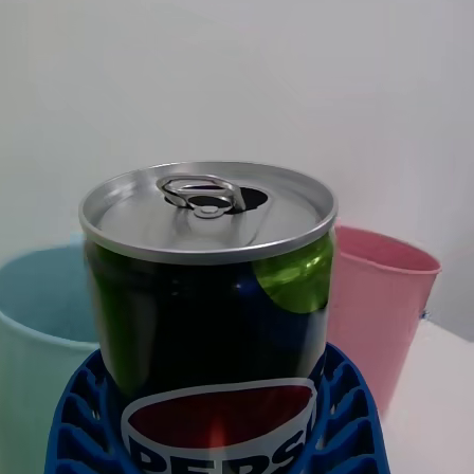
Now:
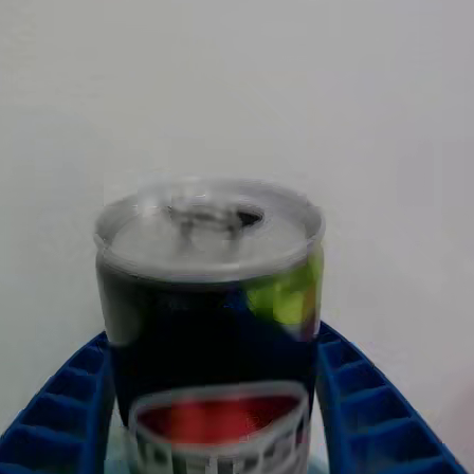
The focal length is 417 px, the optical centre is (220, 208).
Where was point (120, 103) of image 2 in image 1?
[68, 47]
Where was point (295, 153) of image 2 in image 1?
[154, 93]
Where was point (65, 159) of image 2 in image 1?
[37, 70]
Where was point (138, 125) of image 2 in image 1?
[76, 60]
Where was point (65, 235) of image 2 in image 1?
[30, 112]
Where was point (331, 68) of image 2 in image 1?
[172, 52]
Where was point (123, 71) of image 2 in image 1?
[71, 32]
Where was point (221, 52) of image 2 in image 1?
[120, 33]
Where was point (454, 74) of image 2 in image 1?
[232, 68]
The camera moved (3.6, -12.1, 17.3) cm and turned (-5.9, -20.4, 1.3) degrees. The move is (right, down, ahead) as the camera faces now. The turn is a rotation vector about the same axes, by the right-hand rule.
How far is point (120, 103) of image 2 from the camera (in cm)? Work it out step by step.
Match in image 1: (68, 47)
Lens distortion: small
Corrected for the turn = (68, 47) rotated by (5.9, 20.4, -1.3) degrees = (216, 9)
Disparity in x = 216 - 120 = 96 px
Pixels from centre = 216 - 220 = -4 px
Depth = (focal length * move right - pixels from centre * move ahead) / disparity = (417 * 3.6 - (-4) * 17.3) / 96 = (1501.2 - (-69.2)) / 96 = 1570.4 / 96 = 16.4 cm
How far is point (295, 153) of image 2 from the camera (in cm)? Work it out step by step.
Match in image 1: (154, 93)
Lens distortion: small
Corrected for the turn = (154, 93) rotated by (5.9, 20.4, -1.3) degrees = (301, 44)
Disparity in y = 44 - 153 = -109 px
Pixels from centre = 44 - 208 = -164 px
Depth = (focal length * move down - pixels from centre * move ahead) / disparity = (417 * (-12.1) - (-164) * 17.3) / (-109) = (-5045.7 - (-2837.2)) / (-109) = -2208.5 / (-109) = 20.3 cm
